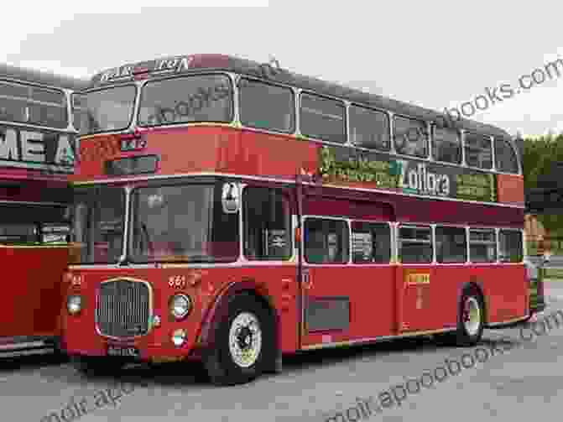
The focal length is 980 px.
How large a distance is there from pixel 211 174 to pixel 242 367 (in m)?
2.34

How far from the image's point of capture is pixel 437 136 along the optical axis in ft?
55.8

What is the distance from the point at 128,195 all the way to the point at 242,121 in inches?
66.1

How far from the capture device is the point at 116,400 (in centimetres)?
1072

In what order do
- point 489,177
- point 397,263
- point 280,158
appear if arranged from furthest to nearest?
1. point 489,177
2. point 397,263
3. point 280,158

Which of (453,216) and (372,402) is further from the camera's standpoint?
(453,216)

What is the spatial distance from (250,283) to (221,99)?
2274 millimetres

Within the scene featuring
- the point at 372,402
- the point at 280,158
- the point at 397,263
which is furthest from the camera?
the point at 397,263

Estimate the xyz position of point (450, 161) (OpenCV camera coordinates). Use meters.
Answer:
(2.98, -0.87, 17.19)

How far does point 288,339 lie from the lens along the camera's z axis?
1268cm

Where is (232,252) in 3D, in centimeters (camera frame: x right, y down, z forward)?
(-58, 50, 1173)

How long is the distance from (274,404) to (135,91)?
4.56 meters

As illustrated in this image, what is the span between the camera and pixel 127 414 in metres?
9.71

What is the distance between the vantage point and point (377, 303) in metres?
14.8

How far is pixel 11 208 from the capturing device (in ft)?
44.6

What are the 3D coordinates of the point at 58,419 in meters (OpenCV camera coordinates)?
(-2.20, 2.05, 9.64)

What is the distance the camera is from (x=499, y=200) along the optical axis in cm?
1864

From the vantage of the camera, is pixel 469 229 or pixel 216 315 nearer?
pixel 216 315

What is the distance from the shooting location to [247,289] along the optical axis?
12.0m

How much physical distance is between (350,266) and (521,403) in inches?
173

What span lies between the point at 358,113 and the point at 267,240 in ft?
10.5

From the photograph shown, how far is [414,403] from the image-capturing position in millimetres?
10406
